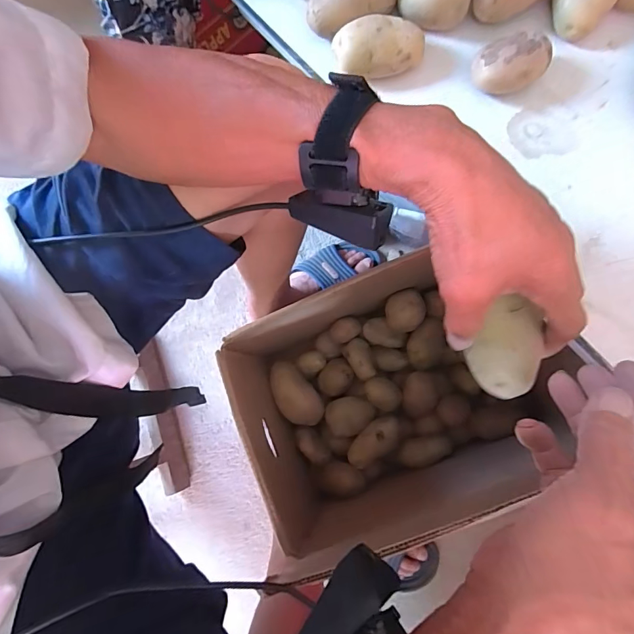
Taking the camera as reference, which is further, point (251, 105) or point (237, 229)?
point (237, 229)

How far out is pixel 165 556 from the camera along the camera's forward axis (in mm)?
418

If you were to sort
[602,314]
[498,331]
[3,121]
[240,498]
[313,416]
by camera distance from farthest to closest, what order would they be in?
[240,498], [313,416], [602,314], [498,331], [3,121]

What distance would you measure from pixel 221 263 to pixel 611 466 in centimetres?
33.4

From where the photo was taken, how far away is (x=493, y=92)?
35.4 cm

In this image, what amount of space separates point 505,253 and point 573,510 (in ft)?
0.416

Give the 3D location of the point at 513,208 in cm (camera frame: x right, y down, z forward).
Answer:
(10.5, -5.8, 21.4)

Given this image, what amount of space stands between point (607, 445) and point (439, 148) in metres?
0.164

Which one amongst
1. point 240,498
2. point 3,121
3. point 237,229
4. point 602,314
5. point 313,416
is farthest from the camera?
point 240,498

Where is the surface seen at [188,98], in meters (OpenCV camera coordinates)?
(-0.076, -0.130, 0.235)

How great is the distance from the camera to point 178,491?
0.741 m

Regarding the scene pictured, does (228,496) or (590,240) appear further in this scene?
(228,496)

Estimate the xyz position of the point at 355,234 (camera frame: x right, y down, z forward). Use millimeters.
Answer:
(27, -58, 282)

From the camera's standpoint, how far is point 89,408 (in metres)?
0.374

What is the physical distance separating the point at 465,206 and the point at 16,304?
350 mm

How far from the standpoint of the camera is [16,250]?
1.119 ft

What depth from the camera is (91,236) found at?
13.00 inches

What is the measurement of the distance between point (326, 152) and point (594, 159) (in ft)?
0.859

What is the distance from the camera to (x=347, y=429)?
63.9cm

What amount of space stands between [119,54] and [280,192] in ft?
0.450

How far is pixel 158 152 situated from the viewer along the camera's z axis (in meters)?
0.257

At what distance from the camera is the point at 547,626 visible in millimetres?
163

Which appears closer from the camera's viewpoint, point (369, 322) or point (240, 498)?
point (369, 322)
